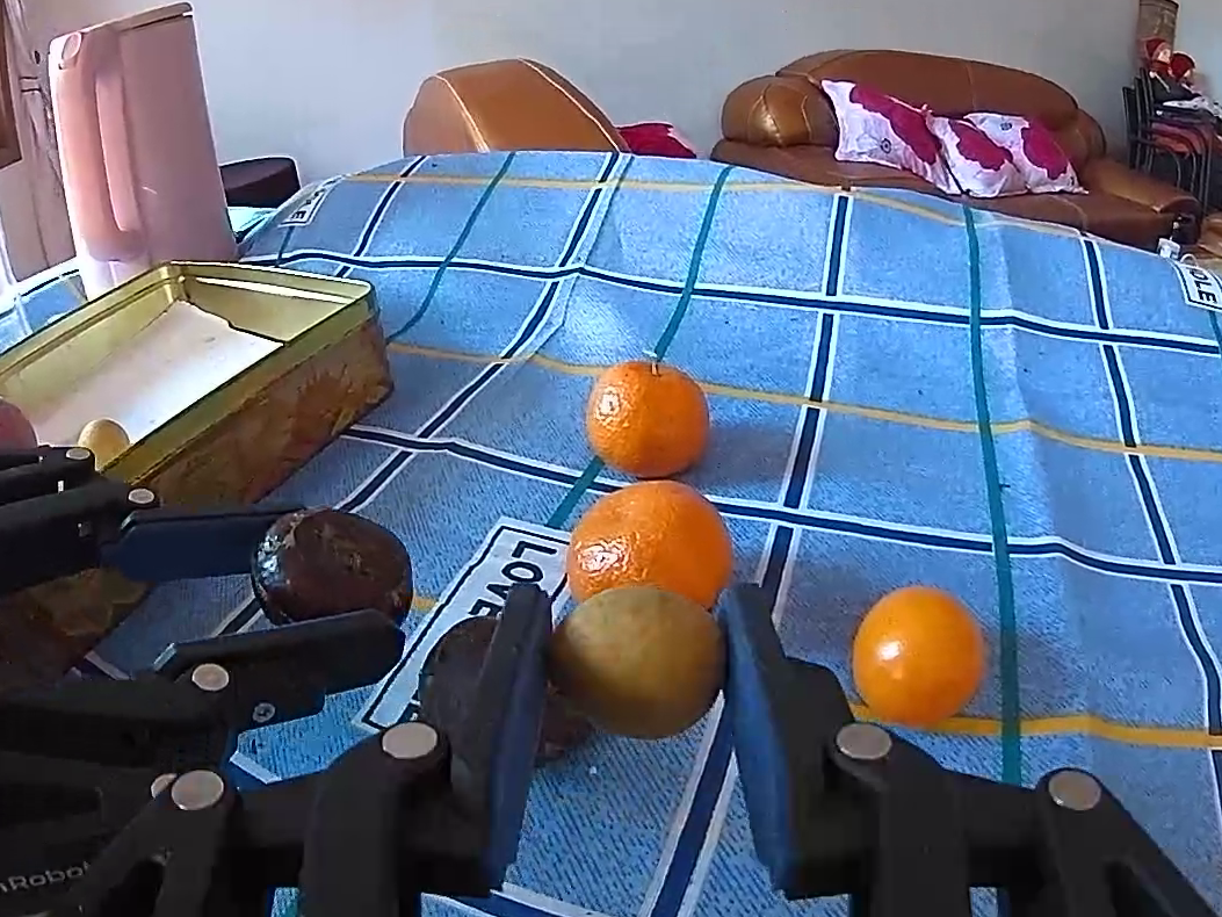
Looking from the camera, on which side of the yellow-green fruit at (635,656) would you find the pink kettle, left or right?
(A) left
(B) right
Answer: A
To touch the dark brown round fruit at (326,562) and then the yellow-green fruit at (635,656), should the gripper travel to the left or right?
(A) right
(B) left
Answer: A
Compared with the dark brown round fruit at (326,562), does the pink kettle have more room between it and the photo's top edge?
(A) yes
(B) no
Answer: B
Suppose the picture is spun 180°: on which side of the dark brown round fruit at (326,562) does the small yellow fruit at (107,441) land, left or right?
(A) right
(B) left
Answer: A
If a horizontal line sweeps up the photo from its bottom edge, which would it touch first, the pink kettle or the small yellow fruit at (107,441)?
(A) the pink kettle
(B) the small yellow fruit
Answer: B
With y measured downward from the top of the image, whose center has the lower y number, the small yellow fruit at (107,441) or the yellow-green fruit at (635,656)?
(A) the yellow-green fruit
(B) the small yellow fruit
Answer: B
